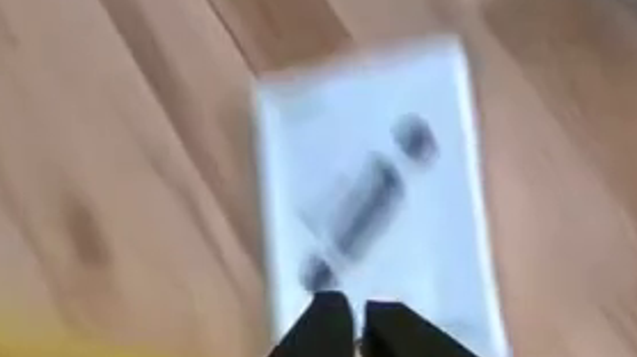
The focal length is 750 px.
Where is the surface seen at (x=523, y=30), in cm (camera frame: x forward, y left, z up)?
(28.5, -7.7, 5.6)

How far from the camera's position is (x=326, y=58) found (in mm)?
313

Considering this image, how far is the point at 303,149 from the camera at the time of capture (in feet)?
0.975

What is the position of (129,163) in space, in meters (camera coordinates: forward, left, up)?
(0.344, 0.088, 0.007)

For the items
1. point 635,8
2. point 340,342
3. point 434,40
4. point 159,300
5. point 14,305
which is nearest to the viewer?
point 340,342

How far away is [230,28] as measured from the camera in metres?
0.333

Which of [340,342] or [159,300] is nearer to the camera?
[340,342]

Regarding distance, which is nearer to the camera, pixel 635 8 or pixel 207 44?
pixel 635 8

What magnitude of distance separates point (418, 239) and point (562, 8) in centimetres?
10.1

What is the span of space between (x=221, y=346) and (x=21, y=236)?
0.402 feet

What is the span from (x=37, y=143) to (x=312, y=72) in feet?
0.488

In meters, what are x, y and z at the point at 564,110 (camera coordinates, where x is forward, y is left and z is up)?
(0.275, -0.090, 0.025)

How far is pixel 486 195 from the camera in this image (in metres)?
0.281

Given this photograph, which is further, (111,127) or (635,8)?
(111,127)

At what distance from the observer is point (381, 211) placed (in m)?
0.283

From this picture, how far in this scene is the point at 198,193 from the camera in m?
0.327

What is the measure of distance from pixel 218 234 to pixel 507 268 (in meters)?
0.121

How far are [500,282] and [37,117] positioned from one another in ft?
0.776

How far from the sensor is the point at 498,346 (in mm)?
266

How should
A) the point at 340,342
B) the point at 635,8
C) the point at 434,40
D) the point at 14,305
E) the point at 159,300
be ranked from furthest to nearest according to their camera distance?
the point at 14,305, the point at 159,300, the point at 434,40, the point at 635,8, the point at 340,342

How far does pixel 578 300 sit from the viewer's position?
0.266m

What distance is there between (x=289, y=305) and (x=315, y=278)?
16 mm

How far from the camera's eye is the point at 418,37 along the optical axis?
11.80 inches
